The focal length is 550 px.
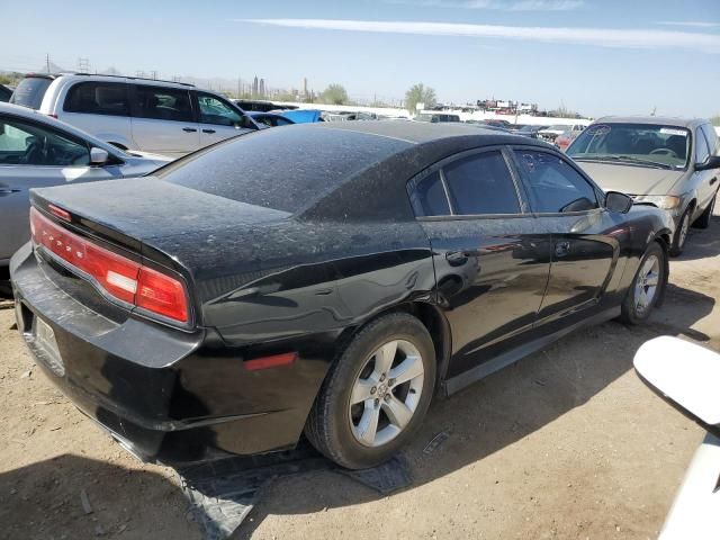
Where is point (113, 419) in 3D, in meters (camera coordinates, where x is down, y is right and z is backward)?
(0.56, -0.92, -2.05)

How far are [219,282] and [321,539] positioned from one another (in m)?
1.12

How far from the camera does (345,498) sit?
2418mm

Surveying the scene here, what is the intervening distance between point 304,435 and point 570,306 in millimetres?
2017

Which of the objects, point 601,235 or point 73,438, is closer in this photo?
point 73,438

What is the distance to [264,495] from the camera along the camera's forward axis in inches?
94.0

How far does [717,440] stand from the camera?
4.95 feet

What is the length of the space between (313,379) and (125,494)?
986mm

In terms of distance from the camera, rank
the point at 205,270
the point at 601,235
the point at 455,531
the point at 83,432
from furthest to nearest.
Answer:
the point at 601,235
the point at 83,432
the point at 455,531
the point at 205,270

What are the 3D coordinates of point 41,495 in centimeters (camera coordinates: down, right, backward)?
(94, -133, -229)

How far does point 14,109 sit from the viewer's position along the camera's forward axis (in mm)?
4312

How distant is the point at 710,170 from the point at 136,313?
8.36 m

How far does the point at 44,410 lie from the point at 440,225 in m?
2.26

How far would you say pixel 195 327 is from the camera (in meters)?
1.88

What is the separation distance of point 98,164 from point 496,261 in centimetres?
350

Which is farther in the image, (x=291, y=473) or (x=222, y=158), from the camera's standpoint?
(x=222, y=158)

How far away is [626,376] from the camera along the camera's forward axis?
3793 millimetres

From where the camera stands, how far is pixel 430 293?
2549 millimetres

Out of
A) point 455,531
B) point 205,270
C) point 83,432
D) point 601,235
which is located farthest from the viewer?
point 601,235

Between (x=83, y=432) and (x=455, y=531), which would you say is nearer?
(x=455, y=531)

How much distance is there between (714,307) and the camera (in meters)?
5.36

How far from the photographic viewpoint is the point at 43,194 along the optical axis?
8.43 ft

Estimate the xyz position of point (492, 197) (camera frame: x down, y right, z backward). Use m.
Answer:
(-0.40, 0.73, -3.03)
